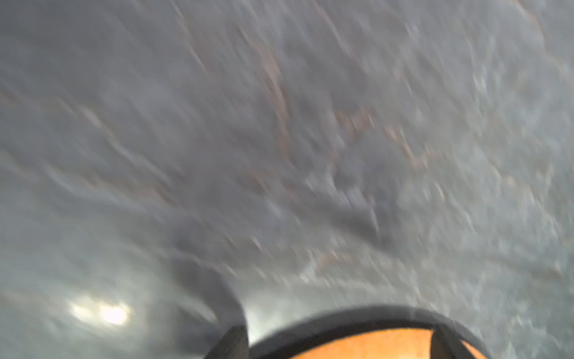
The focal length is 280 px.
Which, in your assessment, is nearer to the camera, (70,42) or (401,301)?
(70,42)

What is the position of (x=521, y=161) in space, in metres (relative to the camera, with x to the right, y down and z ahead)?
(0.109, -0.008, 0.114)

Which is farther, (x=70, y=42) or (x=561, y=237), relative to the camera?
(x=561, y=237)

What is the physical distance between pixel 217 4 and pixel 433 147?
86mm

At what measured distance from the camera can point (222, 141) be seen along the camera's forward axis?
0.086 meters

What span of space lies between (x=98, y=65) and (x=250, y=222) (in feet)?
0.179

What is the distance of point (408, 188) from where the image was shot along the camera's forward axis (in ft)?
0.345

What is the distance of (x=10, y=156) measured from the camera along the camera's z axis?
0.257ft

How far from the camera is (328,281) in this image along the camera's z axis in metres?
0.103

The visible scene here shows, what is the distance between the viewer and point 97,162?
82 millimetres

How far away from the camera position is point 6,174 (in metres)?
0.079

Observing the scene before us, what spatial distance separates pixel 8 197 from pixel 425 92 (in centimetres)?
12.6

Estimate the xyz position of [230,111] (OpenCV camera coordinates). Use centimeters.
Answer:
(-1.6, -1.8, 8.5)

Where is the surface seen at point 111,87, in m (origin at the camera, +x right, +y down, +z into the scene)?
(-0.043, -0.022, 0.079)

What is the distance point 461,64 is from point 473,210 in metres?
0.059

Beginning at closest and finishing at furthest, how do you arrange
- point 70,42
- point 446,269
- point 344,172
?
point 70,42
point 344,172
point 446,269

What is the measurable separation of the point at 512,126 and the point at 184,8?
0.131 metres

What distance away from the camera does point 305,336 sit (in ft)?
0.346

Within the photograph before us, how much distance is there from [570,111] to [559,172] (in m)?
0.028

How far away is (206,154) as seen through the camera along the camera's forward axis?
0.086m

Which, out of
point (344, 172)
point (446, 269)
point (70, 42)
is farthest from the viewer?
point (446, 269)

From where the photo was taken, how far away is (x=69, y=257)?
0.085 meters

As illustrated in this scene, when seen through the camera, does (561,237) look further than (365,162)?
Yes
